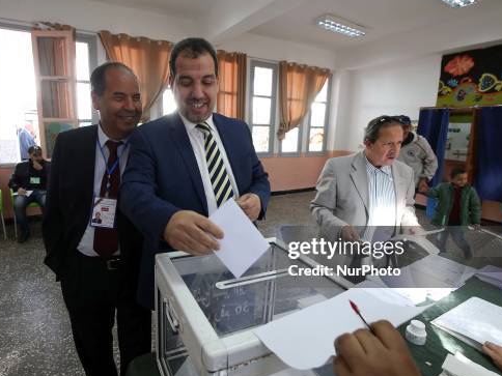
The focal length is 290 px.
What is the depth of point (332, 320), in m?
0.472
